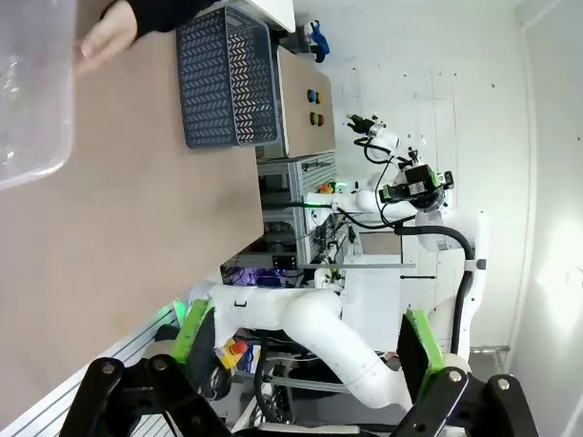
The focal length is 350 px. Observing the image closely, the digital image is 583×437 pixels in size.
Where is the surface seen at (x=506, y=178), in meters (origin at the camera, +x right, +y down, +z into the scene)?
(1.996, -0.381, 2.772)

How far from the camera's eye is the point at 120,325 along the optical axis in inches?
20.10

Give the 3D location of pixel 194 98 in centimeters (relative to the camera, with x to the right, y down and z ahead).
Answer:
(-19.7, -24.6, 65.9)

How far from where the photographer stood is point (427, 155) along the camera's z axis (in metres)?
3.001

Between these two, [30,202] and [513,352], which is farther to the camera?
[513,352]

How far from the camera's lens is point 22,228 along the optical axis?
0.351 meters

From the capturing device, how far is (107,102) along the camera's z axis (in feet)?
1.613

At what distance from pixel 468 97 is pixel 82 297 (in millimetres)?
3270

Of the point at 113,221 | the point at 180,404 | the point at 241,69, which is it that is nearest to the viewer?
the point at 180,404

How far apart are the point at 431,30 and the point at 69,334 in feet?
11.321

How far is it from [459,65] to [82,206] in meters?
3.260

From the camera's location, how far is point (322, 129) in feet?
8.230

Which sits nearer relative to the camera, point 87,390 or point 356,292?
point 87,390

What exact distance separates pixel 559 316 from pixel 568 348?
0.991ft

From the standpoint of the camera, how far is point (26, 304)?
347 millimetres

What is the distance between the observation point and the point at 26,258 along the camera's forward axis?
1.162ft

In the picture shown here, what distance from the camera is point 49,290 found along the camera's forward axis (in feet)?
1.262

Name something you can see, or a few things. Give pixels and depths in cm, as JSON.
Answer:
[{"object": "grey basket", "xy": [226, 78], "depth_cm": 61.9}]
